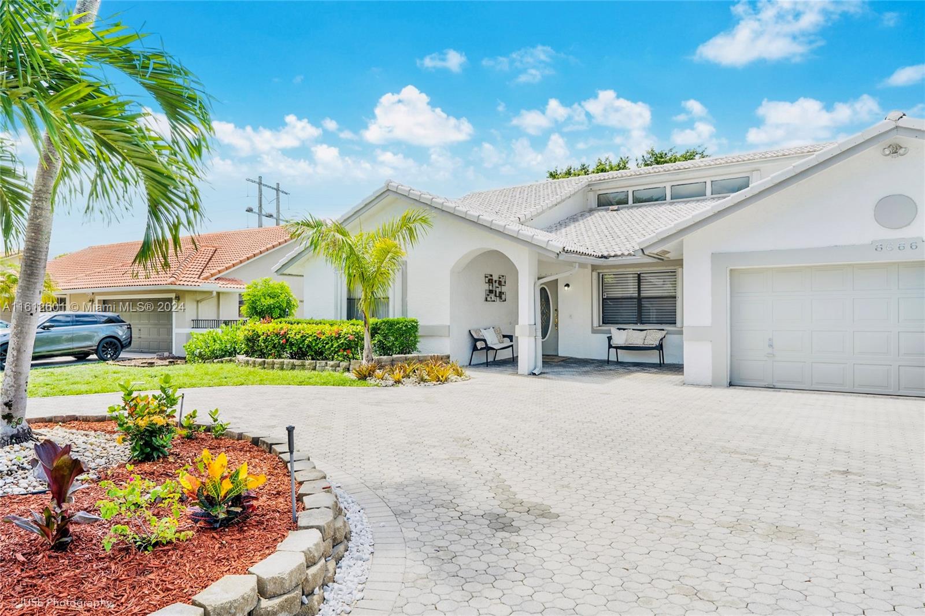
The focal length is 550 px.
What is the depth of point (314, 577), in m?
3.11
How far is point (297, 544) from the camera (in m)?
3.20
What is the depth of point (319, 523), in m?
3.52
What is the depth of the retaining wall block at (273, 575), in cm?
285.7
